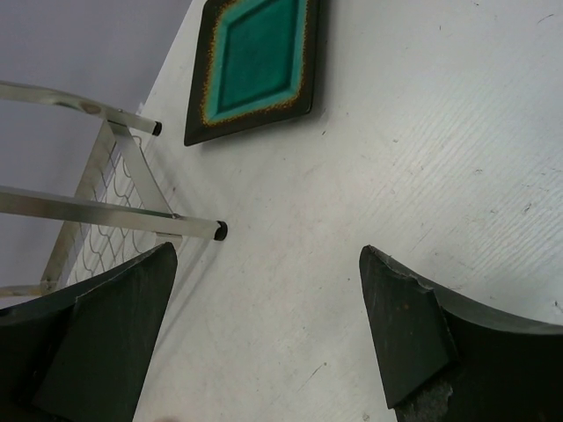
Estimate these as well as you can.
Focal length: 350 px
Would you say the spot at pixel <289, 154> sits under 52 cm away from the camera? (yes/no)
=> yes
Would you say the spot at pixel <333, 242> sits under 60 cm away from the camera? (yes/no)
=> yes
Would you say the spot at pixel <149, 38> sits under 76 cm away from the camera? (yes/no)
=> yes
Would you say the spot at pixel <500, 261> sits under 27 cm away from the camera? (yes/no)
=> yes
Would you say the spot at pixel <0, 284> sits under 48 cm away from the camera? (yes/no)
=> no
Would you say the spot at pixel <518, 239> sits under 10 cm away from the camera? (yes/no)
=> no
